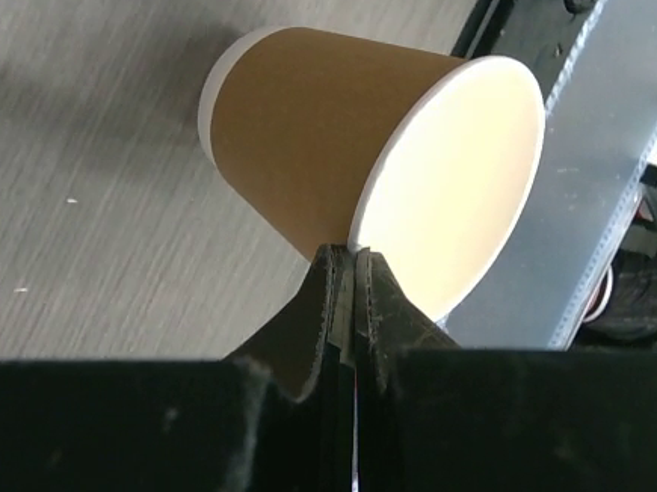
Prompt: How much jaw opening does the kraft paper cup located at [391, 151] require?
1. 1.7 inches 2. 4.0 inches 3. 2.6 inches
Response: 3.

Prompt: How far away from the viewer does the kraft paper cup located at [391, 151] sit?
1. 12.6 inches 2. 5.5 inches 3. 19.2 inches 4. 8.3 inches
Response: 2.

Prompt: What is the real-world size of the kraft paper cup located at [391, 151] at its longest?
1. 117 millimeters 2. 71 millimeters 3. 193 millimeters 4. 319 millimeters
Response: 1.

